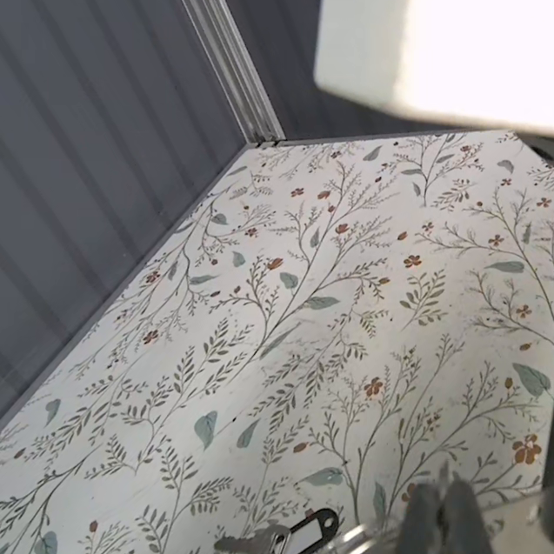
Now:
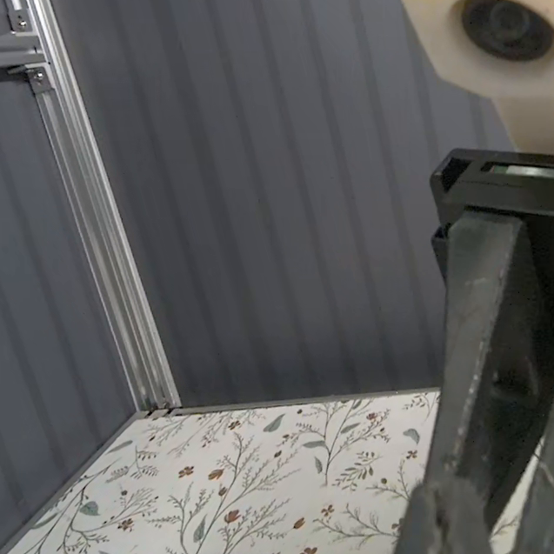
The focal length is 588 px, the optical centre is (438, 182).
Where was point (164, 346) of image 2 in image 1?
[263, 82]
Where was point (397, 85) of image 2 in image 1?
out of view
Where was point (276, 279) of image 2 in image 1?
hidden
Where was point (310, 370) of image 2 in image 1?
hidden
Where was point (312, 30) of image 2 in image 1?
out of view
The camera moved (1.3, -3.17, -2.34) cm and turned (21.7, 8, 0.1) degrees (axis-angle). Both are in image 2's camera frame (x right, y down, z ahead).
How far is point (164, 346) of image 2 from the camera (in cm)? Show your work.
Same point in image 1: (263, 82)
Lens distortion: small, but non-square pixels can throw off triangulation
Depth ≈ 81.7 cm
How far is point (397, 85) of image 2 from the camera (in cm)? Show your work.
Same point in image 1: out of view, so can't triangulate
Depth ≈ 66.6 cm
